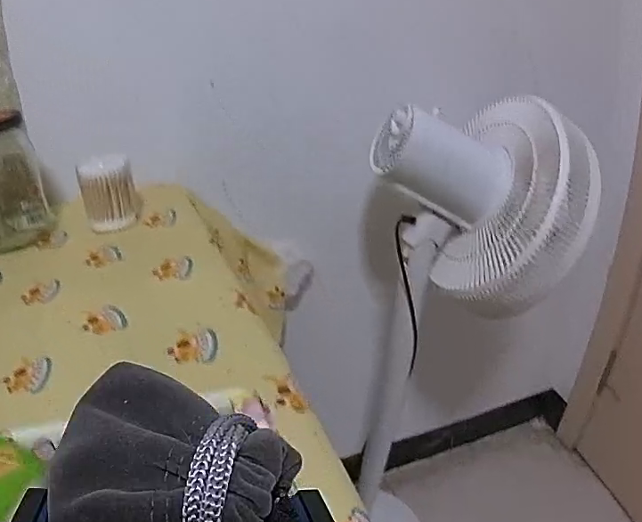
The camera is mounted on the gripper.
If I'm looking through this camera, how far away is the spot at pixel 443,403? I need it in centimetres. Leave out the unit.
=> 111.9
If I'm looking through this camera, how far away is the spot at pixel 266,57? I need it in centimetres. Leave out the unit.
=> 65.5
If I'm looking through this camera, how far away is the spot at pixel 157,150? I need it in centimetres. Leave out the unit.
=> 64.5
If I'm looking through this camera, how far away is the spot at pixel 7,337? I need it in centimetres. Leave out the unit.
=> 36.9
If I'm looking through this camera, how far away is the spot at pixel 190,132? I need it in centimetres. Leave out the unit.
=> 65.5
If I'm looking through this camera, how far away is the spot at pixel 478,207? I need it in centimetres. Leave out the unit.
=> 63.4
